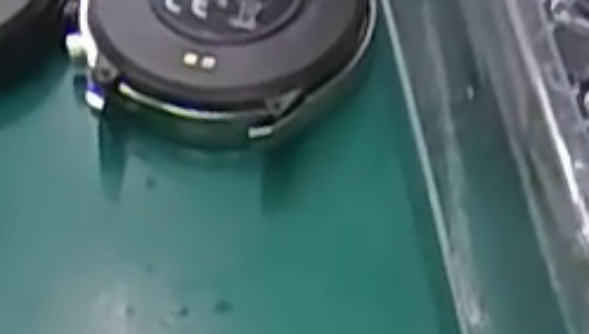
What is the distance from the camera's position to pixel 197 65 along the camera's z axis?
20.1 cm

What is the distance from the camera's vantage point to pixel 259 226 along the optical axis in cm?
20.8

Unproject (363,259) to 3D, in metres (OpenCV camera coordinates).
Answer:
(0.010, 0.014, 0.201)

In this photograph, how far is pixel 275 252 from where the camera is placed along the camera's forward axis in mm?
209

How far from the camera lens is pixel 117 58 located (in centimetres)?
20.4

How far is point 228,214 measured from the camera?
8.20 inches

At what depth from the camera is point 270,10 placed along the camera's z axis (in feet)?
0.687

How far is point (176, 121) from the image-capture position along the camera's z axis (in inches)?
7.99

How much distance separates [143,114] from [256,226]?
0.024 m

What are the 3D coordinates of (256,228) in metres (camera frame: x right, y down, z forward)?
(-0.006, 0.009, 0.208)

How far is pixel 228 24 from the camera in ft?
0.678

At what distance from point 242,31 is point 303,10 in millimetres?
10

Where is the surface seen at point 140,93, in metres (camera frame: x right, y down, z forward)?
(-0.023, -0.011, 0.204)

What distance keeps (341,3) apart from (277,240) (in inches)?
1.49

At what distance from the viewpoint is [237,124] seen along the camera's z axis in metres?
0.197

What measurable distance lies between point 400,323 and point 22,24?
0.242 feet
